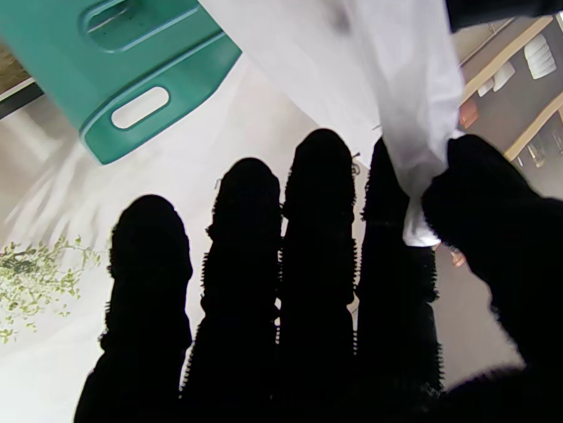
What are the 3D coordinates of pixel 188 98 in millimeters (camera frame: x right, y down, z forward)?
(-121, -149, 463)

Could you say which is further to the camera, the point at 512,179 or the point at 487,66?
the point at 487,66

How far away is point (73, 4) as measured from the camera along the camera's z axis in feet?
0.71

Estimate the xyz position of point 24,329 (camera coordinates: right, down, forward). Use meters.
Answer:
(-0.382, 0.176, 0.544)

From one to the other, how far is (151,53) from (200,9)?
4.9 cm

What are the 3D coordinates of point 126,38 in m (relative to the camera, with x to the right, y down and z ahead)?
(-0.097, -0.109, 0.225)

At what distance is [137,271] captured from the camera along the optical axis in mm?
99

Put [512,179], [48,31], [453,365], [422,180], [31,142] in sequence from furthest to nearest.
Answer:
[453,365] > [31,142] > [48,31] > [422,180] > [512,179]

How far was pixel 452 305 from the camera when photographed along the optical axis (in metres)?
0.76

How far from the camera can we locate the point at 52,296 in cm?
55.5

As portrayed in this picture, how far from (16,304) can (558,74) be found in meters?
1.33

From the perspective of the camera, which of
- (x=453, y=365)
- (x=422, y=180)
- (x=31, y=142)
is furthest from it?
(x=453, y=365)

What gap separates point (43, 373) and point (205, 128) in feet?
1.51

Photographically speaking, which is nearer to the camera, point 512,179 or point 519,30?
point 512,179

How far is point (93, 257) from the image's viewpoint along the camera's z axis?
572mm

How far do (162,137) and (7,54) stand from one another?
236mm

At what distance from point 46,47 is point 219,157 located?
16.12 inches

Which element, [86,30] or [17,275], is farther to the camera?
[17,275]

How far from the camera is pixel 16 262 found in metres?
0.53

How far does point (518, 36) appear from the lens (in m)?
0.82

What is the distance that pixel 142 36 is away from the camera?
0.23 meters

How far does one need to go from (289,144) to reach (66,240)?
0.40 metres

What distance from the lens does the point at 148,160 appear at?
59.3 cm
